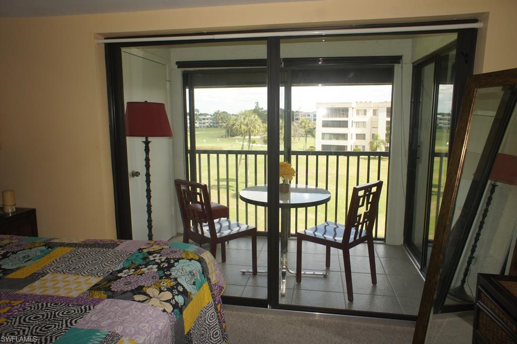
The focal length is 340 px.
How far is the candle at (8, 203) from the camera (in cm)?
258.0
